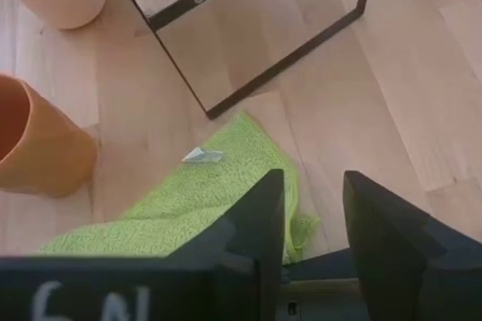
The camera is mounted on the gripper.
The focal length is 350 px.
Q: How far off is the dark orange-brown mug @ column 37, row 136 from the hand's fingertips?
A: The distance separating the dark orange-brown mug @ column 37, row 136 from the fingertips is 9.5 inches.
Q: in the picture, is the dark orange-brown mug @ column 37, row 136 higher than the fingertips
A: Yes.
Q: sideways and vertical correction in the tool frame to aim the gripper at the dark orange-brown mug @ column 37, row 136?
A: In the tool frame, pointing the fingers straight at the dark orange-brown mug @ column 37, row 136 calls for a shift of 7.5 inches left and 1.3 inches down.
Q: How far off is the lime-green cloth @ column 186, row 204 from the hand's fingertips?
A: The distance separating the lime-green cloth @ column 186, row 204 from the fingertips is 8.8 inches.
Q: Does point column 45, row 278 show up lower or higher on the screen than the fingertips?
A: In the picture, point column 45, row 278 appears lower than the fingertips.
